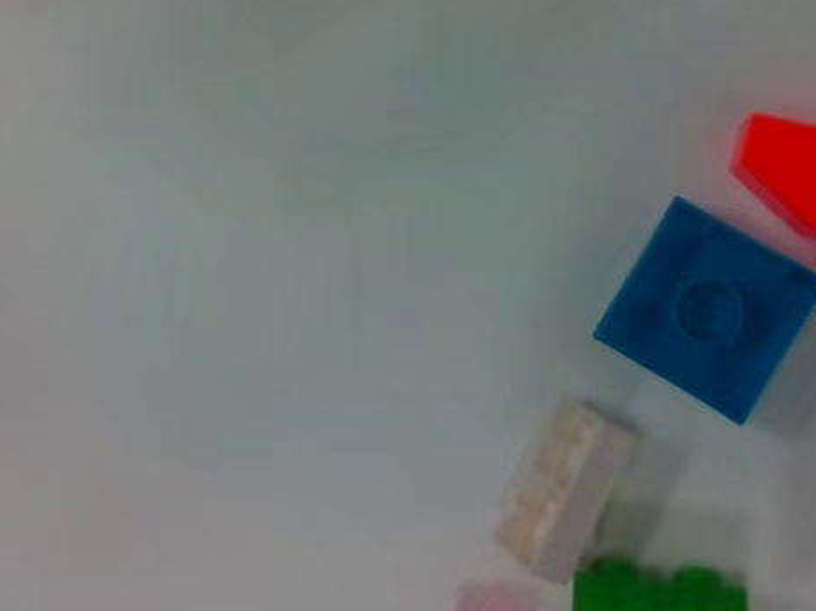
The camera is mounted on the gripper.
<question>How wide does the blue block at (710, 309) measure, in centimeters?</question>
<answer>3.2 centimeters</answer>
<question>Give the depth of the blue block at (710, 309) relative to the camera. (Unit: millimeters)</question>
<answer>206 millimeters</answer>
